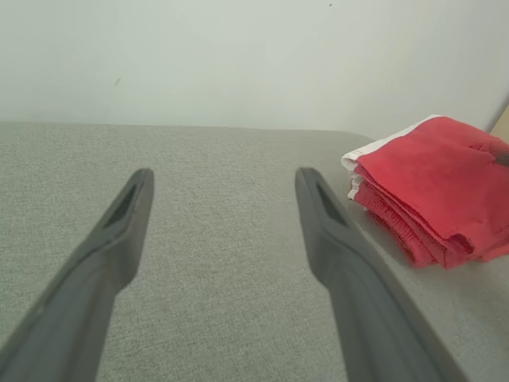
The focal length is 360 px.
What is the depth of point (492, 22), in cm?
94.9
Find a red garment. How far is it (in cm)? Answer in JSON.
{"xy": [464, 208], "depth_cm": 34.2}
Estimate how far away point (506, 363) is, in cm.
28.2
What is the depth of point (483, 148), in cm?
36.2
